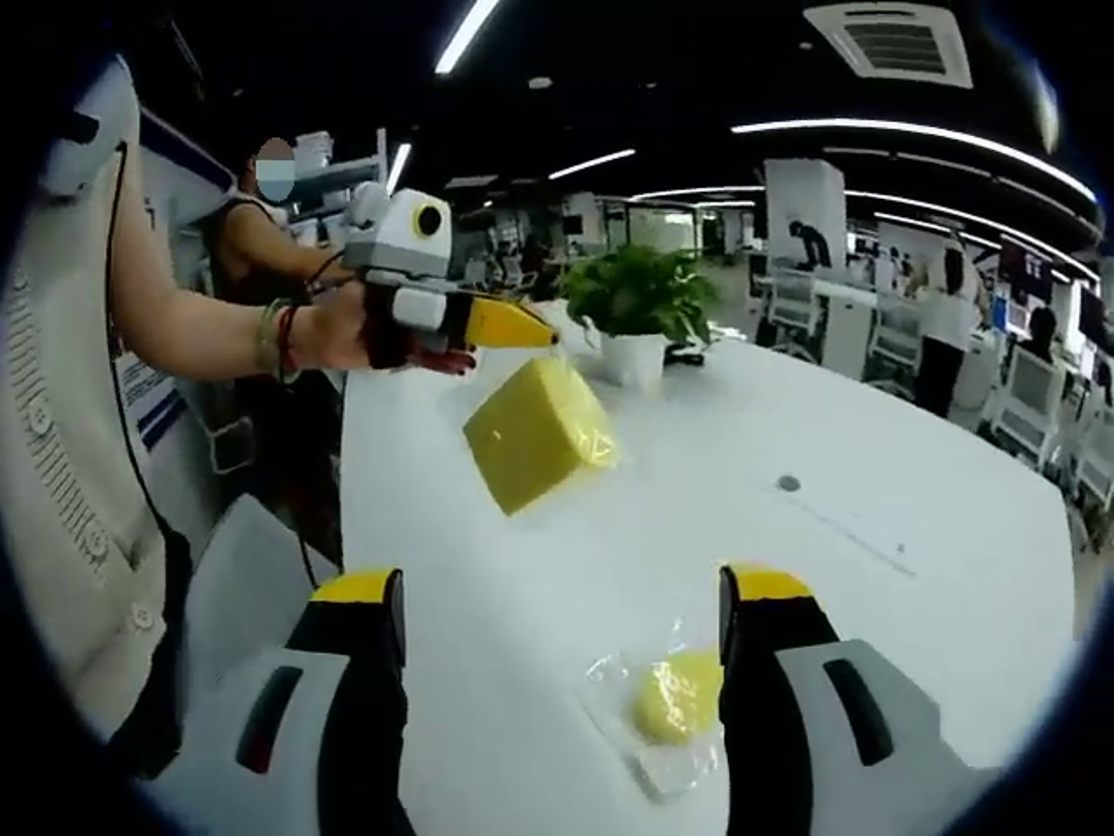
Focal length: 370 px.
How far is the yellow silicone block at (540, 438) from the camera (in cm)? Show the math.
Physical span: about 6.6 cm
Edge pixels: (511, 379), (561, 479)
Span in the image = sqrt((561 - 511)^2 + (479 - 379)^2) = 112 px
Depth = focal length * physical span / span in the image = 370 * 6.6 / 112 = 21.8 cm
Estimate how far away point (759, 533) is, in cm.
39.5
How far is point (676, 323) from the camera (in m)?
0.693
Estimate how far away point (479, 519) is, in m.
0.474
